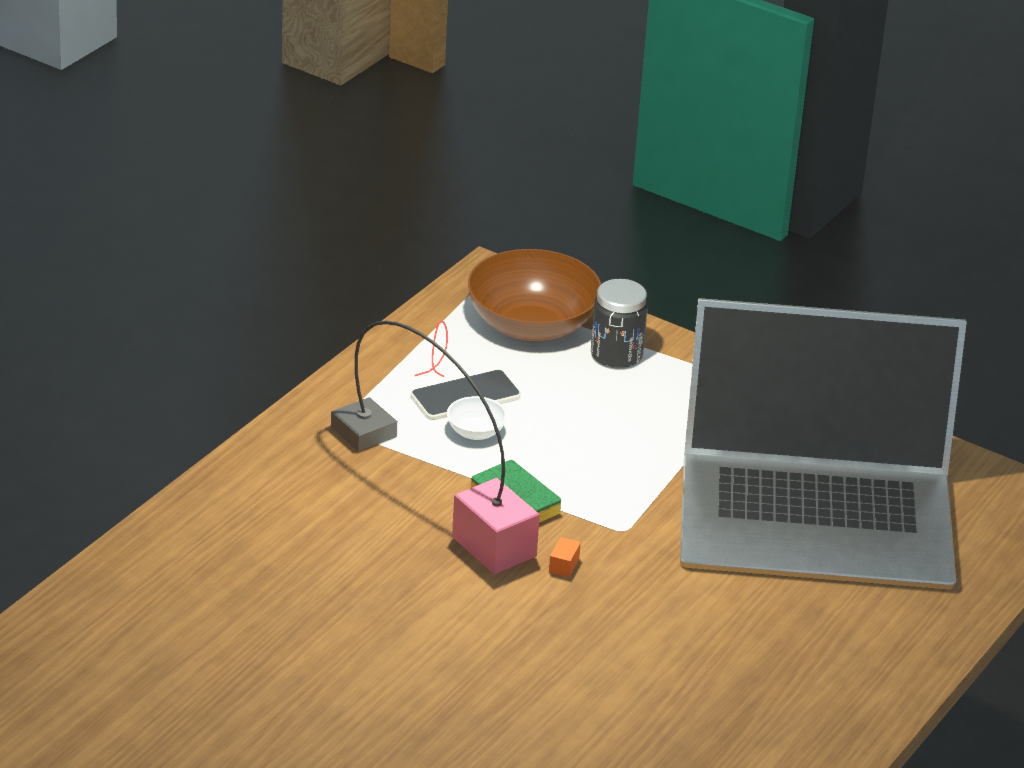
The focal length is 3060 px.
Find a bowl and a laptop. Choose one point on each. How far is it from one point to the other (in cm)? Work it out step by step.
Bowl: at (533, 293), depth: about 447.7 cm
Laptop: at (821, 444), depth: about 415.8 cm
Difference in the image plane: about 44.5 cm
Depth difference = 447.7 - 415.8 = 31.9 cm
Total distance = sqrt(difference in the image plane^2 + depth difference^2) = sqrt(44.5^2 + 31.9^2) = 54.8 cm
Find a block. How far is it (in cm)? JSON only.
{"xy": [564, 557], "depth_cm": 394.9}
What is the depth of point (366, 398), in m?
4.207
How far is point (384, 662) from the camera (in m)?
3.802
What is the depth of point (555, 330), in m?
4.337
